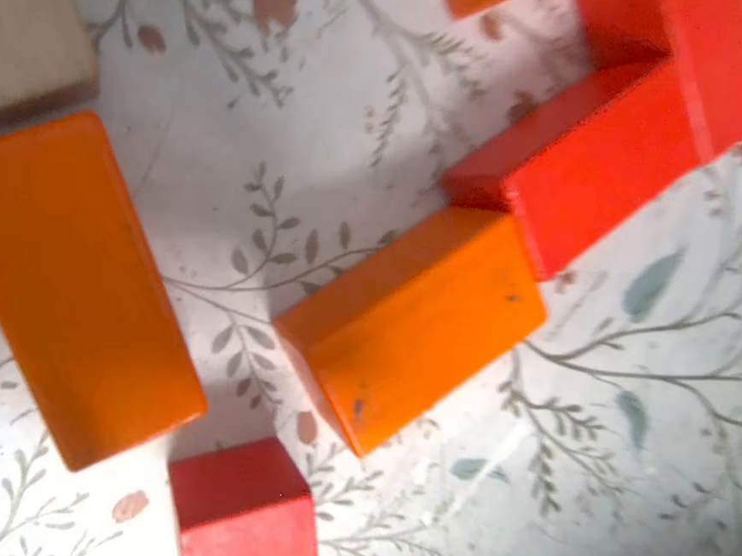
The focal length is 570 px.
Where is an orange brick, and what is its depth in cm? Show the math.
Position in the image: (34, 194)
Endpoints: (9, 134), (141, 442)
Span in pixels = √((141 - 9)² + (442 - 134)²) = 335 px
Physical span ≈ 5.8 cm
Distance from the camera = focal length · physical span / span in pixels = 570 · 5.8 / 335 = 9.9 cm
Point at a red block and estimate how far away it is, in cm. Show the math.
Position in the image: (244, 503)
Endpoints: (181, 554), (315, 530)
Span in pixels = √((315 - 181)² + (554 - 530)²) = 136 px
Physical span ≈ 3.0 cm
Distance from the camera = focal length · physical span / span in pixels = 570 · 3.0 / 136 = 12.6 cm
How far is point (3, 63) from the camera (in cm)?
9.6
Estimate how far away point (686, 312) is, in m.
0.203
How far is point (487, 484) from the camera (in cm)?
18.4
